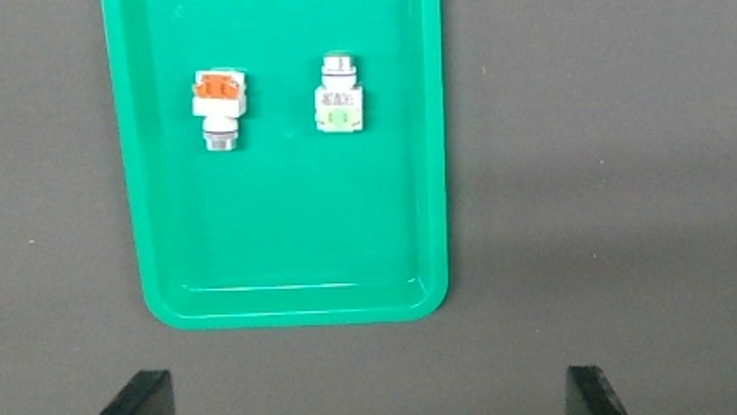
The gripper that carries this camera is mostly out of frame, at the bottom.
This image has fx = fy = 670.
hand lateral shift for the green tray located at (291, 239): Left by 10.1 cm.
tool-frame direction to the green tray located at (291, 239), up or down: Down.
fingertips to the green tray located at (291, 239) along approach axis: 43.2 cm.
